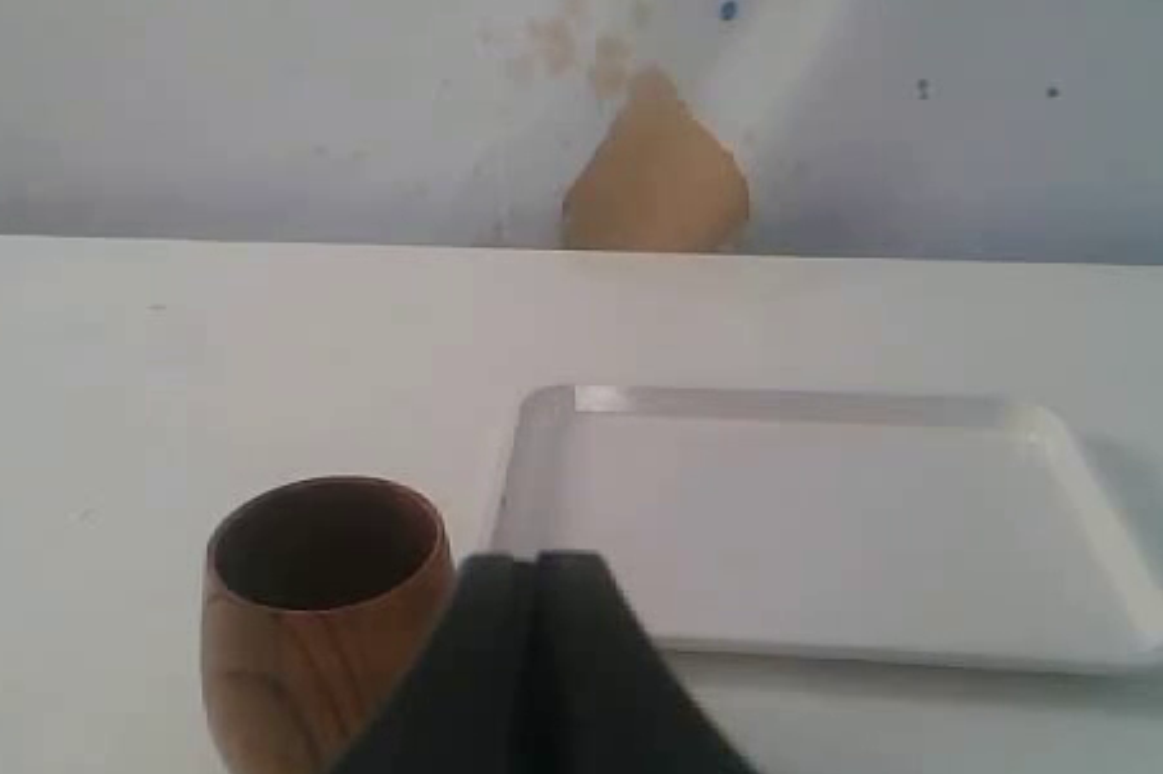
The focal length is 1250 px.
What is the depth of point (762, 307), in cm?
67.4
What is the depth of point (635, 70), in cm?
73.0
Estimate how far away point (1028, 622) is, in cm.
43.1
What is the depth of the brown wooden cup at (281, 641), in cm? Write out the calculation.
Real size ≈ 8.6 cm
Endpoints: (213, 736), (396, 484)
Apparent size = √((396 − 213)² + (736 − 484)²) = 311 px
Depth = focal length × real size / apparent size = 1250 × 8.6 / 311 = 34.6 cm
